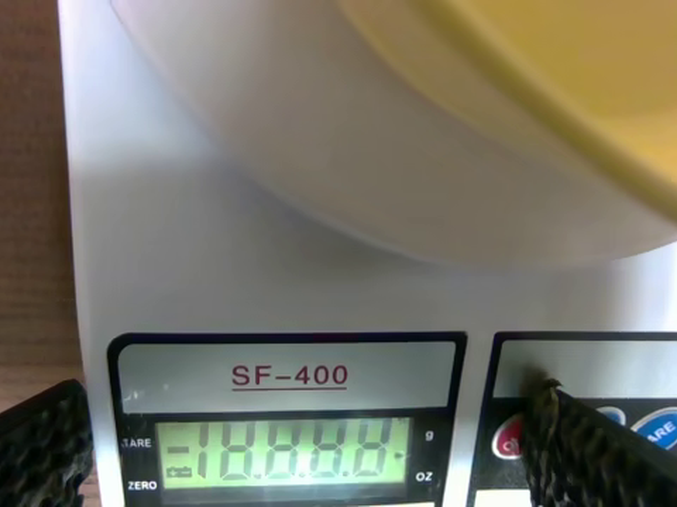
Q: Need the vertical delta between the gripper's pointing axis and the lit display near (301, 451) in end-effector coordinates. (in mm)
A: Down: 5 mm.
Q: In the image from the wrist camera, what shift lines the gripper up on the white scale near (284, 282)?
(A) left: 5 mm / down: 31 mm
(B) left: 5 mm / up: 31 mm
A: B
Q: Lateral shift needed to align the end effector with the lit display near (301, 451) (mm)?
A: Left: 2 mm.
